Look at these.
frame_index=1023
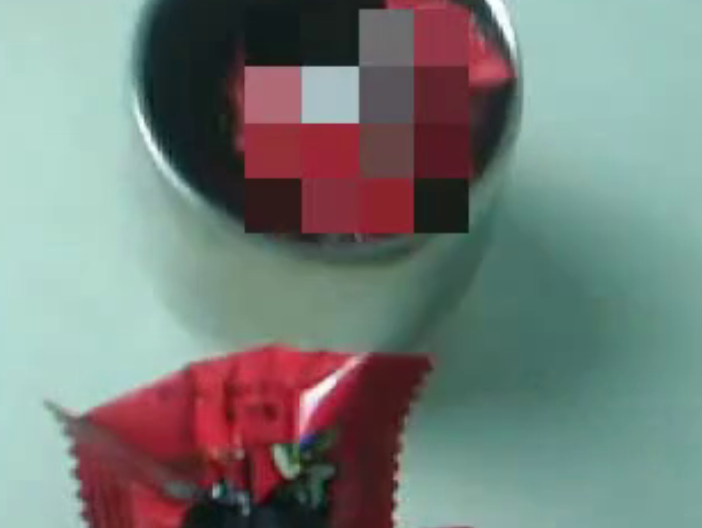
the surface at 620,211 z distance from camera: 28.0 cm.
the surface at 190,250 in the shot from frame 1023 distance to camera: 19.9 cm.
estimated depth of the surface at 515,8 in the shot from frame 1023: 30.0 cm.
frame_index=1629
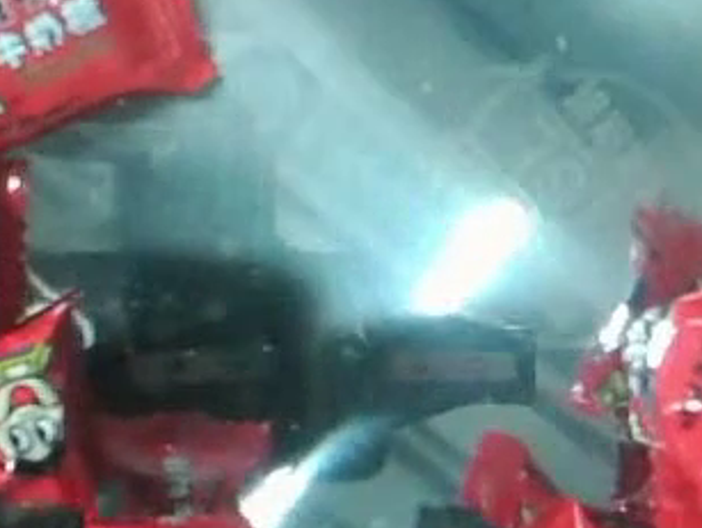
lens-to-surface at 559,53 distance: 16.5 cm.
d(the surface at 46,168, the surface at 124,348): 2.7 cm.
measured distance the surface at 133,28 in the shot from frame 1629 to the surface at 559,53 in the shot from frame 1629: 6.3 cm.
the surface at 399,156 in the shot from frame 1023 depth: 19.0 cm.
